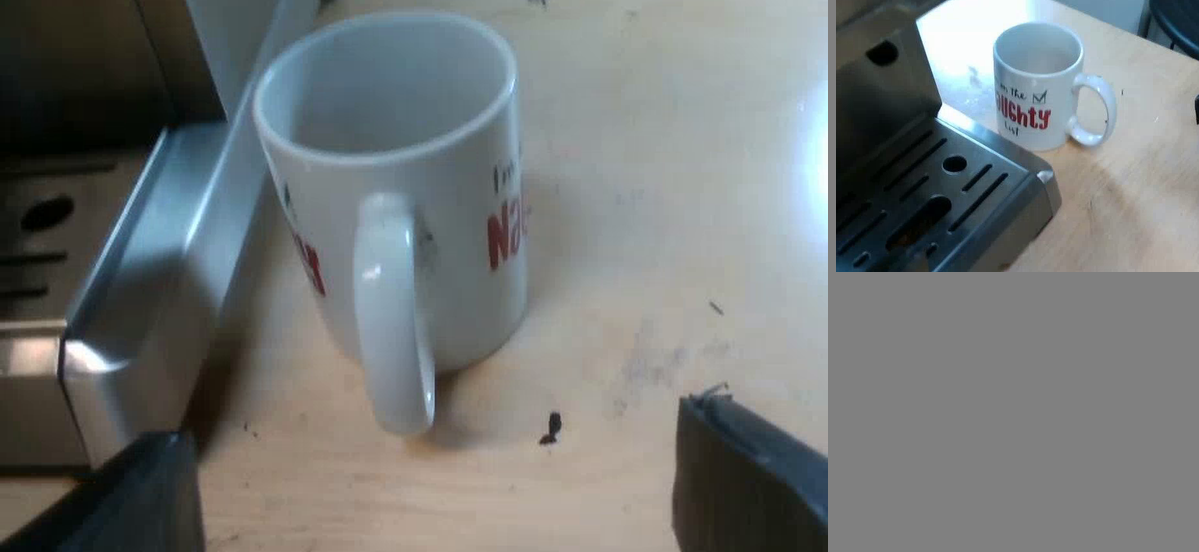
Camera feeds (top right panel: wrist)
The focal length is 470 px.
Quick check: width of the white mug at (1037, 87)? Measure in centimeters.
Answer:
9.9 centimeters
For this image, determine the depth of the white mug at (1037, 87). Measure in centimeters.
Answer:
39.9 centimeters
